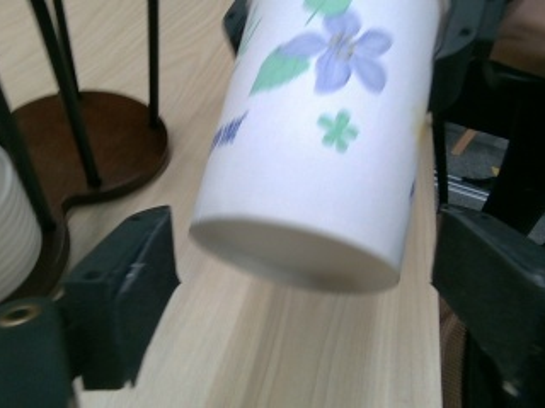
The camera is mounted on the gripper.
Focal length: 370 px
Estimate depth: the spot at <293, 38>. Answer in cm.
Somewhere near 8.9 centimeters.
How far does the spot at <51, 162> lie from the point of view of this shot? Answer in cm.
About 22.1 centimeters.
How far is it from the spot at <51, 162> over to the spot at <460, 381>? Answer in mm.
Looks like 307 millimeters.
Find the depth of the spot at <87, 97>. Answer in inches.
The depth is 10.6 inches.
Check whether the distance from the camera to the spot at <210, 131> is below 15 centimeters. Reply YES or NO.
NO
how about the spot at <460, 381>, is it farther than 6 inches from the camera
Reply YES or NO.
YES
